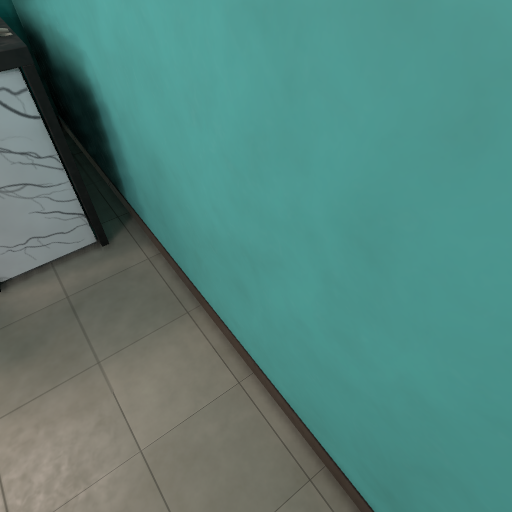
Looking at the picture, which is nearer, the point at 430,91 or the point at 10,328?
the point at 430,91

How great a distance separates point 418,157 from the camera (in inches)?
16.87

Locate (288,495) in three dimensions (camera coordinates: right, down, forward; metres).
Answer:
(0.101, 0.746, 1.148)

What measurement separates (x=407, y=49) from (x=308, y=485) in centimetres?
122.3

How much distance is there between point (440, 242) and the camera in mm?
456

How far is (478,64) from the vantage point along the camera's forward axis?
1.102 feet

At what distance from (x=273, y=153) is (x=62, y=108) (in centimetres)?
236.4

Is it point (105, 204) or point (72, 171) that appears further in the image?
point (105, 204)

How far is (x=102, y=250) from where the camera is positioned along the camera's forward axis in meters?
1.886

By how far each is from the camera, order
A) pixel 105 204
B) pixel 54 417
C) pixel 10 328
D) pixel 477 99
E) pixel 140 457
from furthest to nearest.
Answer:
pixel 105 204 → pixel 10 328 → pixel 54 417 → pixel 140 457 → pixel 477 99

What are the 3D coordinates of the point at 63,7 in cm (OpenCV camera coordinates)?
(-71.4, -92.2, 136.7)

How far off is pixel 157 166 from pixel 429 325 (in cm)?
104.1

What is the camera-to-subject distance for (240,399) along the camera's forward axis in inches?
53.34

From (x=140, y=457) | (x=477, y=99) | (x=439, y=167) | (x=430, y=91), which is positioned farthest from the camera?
(x=140, y=457)

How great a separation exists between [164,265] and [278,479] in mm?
1058

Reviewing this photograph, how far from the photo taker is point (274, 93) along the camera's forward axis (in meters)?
0.590

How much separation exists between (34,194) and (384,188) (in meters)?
1.552

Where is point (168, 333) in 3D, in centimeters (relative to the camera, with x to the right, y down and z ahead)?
(-36.8, 32.6, 154.8)

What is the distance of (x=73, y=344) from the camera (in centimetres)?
151.6

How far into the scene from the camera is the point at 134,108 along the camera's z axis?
120.8cm

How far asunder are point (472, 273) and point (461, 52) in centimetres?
24.0

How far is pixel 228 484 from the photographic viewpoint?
3.836ft

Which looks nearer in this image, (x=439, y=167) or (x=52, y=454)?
(x=439, y=167)
